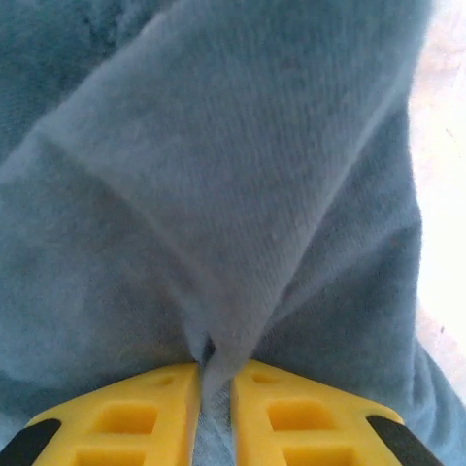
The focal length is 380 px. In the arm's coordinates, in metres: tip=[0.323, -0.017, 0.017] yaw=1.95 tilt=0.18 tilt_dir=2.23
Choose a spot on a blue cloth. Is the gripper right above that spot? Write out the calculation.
Blue cloth: pixel (160, 183)
Spot straight below the gripper: (211, 378)
Error right in the image ≈ -0.009 m
Error up in the image ≈ 0.050 m
Image right, in the arm's axes = (cos(yaw), sin(yaw)) = (cos(1.95), sin(1.95)) = (-0.370, 0.929)
Image up, in the arm's axes = (-sin(yaw), cos(yaw)) = (-0.929, -0.370)
Move = error right · image right + error up · image up = -0.009 · (-0.370, 0.929) + 0.050 · (-0.929, -0.370) = (-0.043, -0.027) m
Target = tip + move = (0.323, -0.017) + (-0.043, -0.027) = (0.280, -0.044) m
Distance to move = √((-0.043)² + (-0.027)²) = 0.051 m
Lined up (within 0.02 m)? 0.051 ≥ 0.02, so no
